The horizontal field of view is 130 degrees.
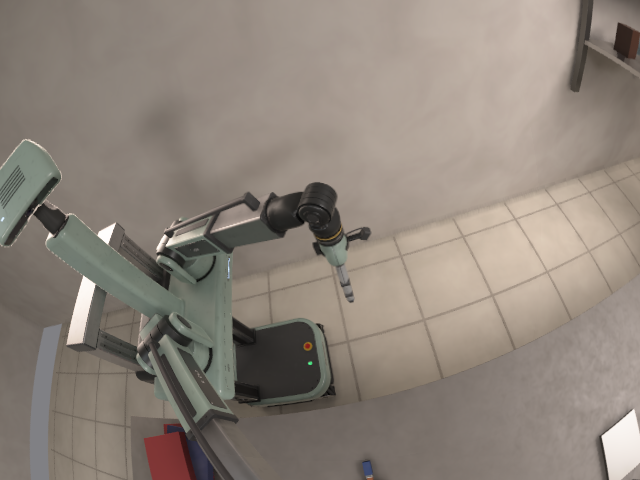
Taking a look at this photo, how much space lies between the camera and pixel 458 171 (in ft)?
5.392

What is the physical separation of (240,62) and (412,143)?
0.978 meters

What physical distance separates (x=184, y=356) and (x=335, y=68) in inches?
46.85

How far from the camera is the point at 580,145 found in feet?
5.025

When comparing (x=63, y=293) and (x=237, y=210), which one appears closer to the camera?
(x=237, y=210)

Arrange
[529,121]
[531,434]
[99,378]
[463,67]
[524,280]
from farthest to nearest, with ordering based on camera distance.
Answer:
[99,378]
[524,280]
[529,121]
[463,67]
[531,434]

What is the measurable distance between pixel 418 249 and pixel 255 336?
125.6cm

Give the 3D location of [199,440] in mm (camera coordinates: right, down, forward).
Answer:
(-212, 352, 376)

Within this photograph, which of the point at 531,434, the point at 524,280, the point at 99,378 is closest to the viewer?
the point at 531,434

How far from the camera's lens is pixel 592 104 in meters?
1.212

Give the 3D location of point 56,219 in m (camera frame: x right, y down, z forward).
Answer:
(-0.600, -0.047, 0.441)

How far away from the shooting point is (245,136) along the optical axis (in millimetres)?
1259

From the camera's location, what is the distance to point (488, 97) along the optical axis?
1220mm

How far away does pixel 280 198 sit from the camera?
0.521 m

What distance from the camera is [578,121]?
1.342 meters

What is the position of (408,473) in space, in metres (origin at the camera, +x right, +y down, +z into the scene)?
(0.253, 0.667, 0.582)

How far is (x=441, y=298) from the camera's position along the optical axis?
1.687 meters

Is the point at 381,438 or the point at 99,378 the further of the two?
the point at 99,378

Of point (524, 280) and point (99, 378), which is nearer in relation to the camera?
point (524, 280)

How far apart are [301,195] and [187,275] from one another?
1.828 ft

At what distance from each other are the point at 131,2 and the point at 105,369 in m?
2.913

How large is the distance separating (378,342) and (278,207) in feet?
4.585

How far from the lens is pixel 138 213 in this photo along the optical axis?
1.489 meters
